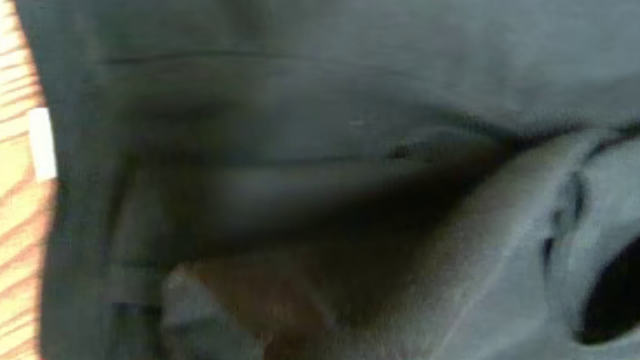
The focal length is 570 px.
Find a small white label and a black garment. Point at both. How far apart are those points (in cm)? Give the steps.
Small white label: pixel (40, 141), depth: about 21.0 cm
Black garment: pixel (466, 146), depth: about 21.3 cm
Gap across the image: about 16.0 cm
Depth gap = 21.3 - 21.0 = 0.3 cm
Straight-line distance = sqrt(gap across the image^2 + depth gap^2) = sqrt(16.0^2 + 0.3^2) = 16.0 cm
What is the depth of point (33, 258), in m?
0.225
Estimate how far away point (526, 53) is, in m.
0.203
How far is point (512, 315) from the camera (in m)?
0.229
